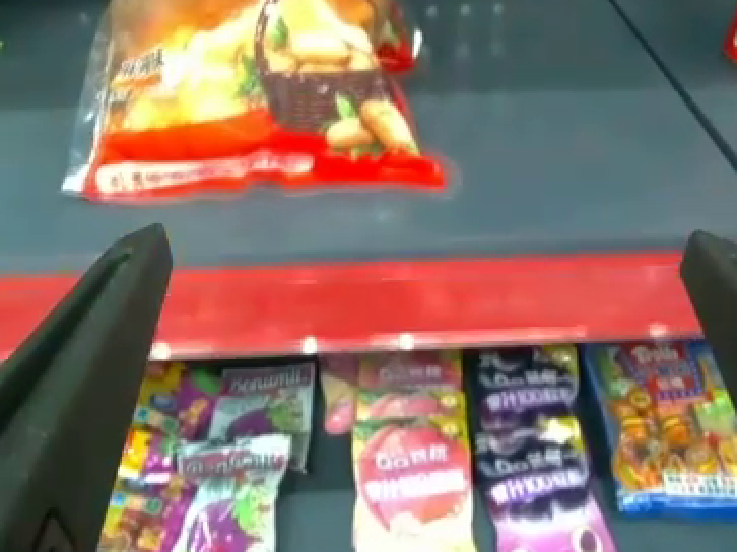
From the camera, how far is the spot at pixel (x=532, y=287), in inches? Reply in plain English.
Roughly 11.5 in from the viewpoint.

From the camera, how far is the spot at pixel (x=242, y=323), in inches? Reply in plain English.
Roughly 11.6 in from the viewpoint.

From the camera, how far is the spot at pixel (x=437, y=220), in inches? Reply in plain English.
Roughly 12.1 in from the viewpoint.

From the camera, how far is the spot at pixel (x=567, y=7), in inches? Reply in plain English.
Roughly 19.0 in from the viewpoint.

From the camera, how far is the spot at pixel (x=624, y=3), in inches? Reply in plain English.
Roughly 19.1 in from the viewpoint.

From the camera, how far is the spot at pixel (x=417, y=161), in inches? Reply in plain English.
Roughly 12.8 in from the viewpoint.

